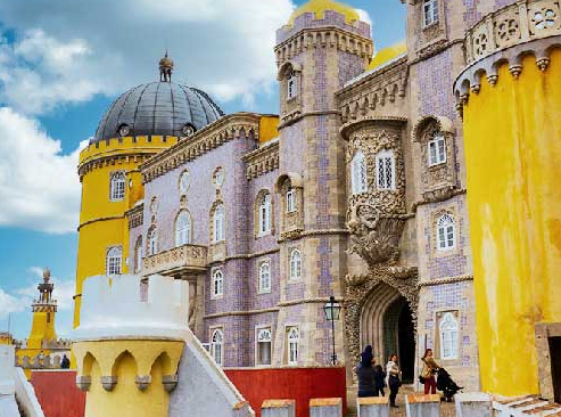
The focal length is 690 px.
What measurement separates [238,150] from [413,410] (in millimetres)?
22995

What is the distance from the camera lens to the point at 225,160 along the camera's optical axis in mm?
32567

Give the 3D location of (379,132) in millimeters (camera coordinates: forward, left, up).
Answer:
(23937, -3336, 2572)

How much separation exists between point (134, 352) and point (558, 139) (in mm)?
7672

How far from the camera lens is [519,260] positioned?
38.0ft

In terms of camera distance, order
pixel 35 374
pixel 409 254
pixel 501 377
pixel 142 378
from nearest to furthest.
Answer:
pixel 142 378
pixel 501 377
pixel 35 374
pixel 409 254

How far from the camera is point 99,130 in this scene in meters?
46.7

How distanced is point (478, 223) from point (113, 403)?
23.3ft

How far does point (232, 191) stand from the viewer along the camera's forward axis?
31.7 meters

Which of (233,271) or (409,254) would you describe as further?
(233,271)

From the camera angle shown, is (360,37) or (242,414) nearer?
(242,414)

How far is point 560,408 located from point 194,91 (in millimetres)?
43230

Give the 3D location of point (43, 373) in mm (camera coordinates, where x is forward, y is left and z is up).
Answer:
(16933, 5920, -4115)

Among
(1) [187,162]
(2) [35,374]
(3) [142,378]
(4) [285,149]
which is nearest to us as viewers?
(3) [142,378]

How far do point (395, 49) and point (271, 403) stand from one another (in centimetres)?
2005

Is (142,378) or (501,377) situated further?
(501,377)

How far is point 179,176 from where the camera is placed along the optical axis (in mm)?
36230

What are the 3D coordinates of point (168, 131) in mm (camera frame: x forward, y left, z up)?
(44623, 7248, 4989)

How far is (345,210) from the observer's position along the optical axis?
2628 centimetres

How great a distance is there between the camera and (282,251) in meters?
27.5

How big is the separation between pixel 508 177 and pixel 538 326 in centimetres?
249

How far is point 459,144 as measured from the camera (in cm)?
2170

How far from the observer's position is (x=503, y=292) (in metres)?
11.8
